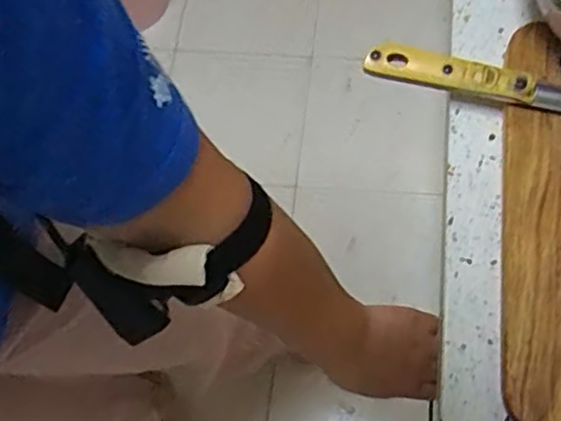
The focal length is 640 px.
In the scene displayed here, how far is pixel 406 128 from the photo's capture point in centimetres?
129.0

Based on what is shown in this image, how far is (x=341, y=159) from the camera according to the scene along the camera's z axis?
1.41 metres

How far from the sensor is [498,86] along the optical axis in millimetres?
439

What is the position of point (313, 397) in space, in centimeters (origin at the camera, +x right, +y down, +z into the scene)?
(6.9, 32.8, 119.5)

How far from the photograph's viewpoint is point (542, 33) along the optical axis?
0.46 meters

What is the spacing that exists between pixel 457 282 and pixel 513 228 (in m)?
0.06

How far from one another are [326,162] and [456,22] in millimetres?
927

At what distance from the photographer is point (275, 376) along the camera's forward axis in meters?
1.21

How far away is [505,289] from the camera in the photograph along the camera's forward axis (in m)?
0.42

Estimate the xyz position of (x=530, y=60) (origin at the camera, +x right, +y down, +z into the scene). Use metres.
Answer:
(0.196, -0.118, 0.471)

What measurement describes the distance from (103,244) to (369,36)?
1176 millimetres

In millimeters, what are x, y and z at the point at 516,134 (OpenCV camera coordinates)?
(170, -55, 440)

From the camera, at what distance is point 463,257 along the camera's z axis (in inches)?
17.66

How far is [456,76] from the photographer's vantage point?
44.6 cm

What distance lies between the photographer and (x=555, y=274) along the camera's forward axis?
0.41m
